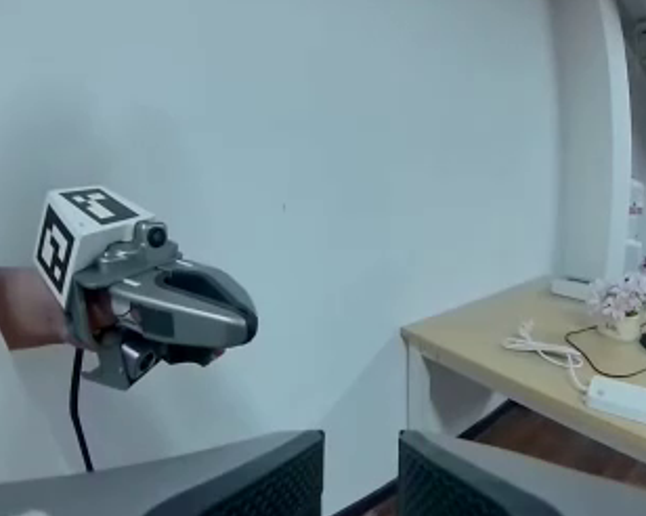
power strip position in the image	(640, 403)
